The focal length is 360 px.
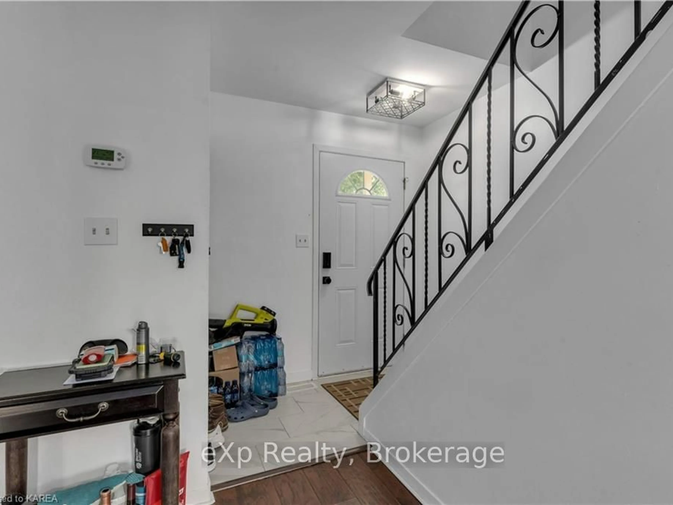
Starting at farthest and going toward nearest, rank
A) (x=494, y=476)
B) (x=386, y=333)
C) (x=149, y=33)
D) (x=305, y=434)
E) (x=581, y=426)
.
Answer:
(x=386, y=333) → (x=305, y=434) → (x=149, y=33) → (x=494, y=476) → (x=581, y=426)

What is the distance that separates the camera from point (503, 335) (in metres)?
1.29

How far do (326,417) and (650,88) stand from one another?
2452mm

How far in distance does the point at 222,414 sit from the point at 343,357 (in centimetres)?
132

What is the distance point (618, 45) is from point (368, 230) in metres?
2.18

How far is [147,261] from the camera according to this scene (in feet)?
5.44

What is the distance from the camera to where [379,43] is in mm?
2182

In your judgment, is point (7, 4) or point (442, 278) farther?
point (442, 278)

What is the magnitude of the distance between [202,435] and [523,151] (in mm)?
1834

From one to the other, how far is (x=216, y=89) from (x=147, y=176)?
4.98 feet

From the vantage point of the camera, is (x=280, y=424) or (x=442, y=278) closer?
(x=280, y=424)

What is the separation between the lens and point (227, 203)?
2965mm

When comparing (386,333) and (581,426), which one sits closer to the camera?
(581,426)

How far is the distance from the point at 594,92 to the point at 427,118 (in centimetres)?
246

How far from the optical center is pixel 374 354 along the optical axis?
2.44 m

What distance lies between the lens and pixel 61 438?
154cm

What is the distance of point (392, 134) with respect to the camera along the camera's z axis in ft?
11.6

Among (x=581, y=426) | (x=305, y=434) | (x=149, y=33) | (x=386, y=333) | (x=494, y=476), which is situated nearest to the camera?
(x=581, y=426)

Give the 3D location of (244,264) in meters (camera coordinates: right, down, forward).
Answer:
(-0.75, 0.10, 3.03)

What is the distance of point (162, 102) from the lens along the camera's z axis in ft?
5.48

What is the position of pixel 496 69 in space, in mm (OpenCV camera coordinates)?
(1162, -1321, 2584)

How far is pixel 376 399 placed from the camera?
2.12 metres

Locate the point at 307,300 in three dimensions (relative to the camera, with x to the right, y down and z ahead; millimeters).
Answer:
(-251, 427, 3235)
